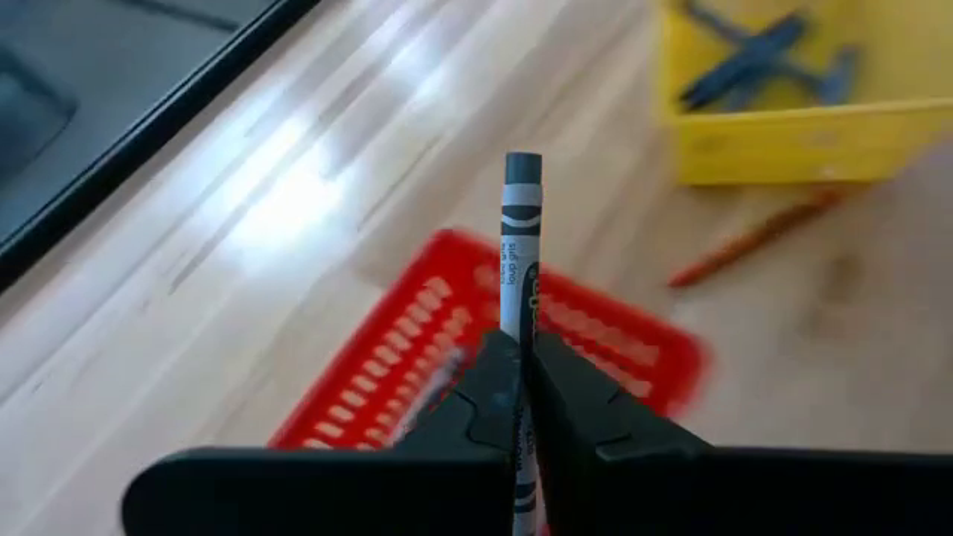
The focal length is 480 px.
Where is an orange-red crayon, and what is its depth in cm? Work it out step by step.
Position in the image: (806, 210)
Opposite edges: (668, 285), (840, 190)
Span in the image = √((840 − 668)² + (285 − 190)²) = 196 px
Physical span ≈ 9.3 cm
Distance = focal length × physical span ÷ span in the image = 480 × 9.3 ÷ 196 = 22.8 cm
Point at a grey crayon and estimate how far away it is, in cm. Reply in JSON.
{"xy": [521, 221], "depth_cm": 10.3}
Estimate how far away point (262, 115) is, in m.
0.382
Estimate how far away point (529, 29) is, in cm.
35.1
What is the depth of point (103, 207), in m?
0.372
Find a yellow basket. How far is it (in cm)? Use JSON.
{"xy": [789, 142], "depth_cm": 20.1}
